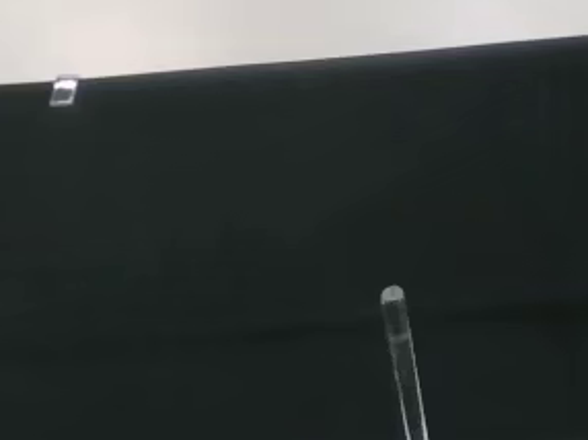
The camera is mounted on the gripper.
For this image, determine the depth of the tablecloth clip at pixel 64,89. Close to 101.8 centimeters.
